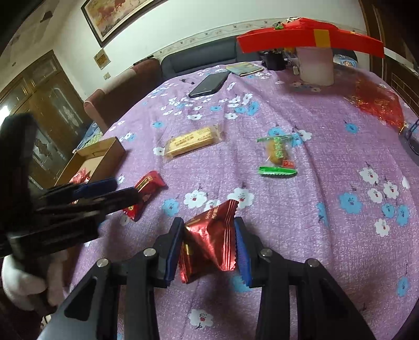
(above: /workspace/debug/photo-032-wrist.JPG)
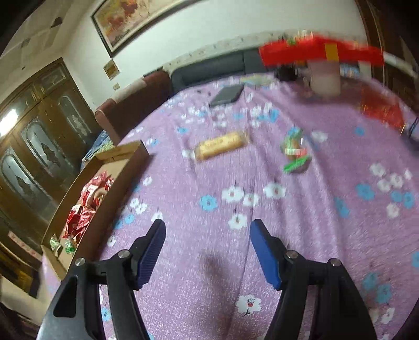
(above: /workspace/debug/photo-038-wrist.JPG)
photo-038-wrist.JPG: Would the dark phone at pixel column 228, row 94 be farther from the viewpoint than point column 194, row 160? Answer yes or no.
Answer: Yes
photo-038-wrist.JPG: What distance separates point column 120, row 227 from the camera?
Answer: I'd say 209 millimeters.
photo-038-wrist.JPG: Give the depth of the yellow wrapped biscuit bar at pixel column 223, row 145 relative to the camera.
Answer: Roughly 237 millimeters from the viewpoint.
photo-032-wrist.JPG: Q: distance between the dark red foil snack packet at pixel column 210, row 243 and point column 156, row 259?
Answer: They're about 42 millimeters apart.
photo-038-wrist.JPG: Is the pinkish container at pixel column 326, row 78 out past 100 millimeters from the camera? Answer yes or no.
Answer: Yes
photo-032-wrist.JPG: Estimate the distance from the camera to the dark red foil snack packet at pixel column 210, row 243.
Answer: Approximately 105 millimeters.
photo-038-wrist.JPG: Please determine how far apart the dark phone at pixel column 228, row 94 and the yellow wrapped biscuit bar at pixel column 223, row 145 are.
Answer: I get 253 millimeters.
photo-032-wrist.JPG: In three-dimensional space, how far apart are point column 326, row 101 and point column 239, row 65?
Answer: Straight line: 335 millimeters.
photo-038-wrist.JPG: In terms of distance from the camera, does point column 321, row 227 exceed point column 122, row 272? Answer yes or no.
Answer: Yes
